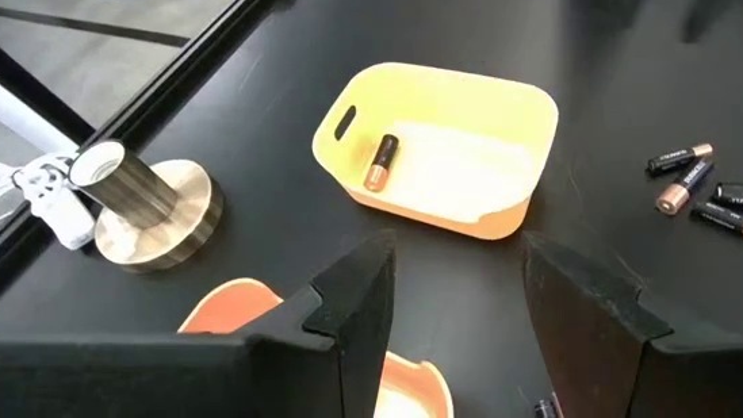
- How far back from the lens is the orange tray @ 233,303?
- Approximately 0.266 meters.
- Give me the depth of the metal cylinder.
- Approximately 0.337 meters.
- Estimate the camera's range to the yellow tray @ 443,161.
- Approximately 0.363 meters.
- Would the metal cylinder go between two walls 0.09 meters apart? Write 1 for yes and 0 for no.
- 1
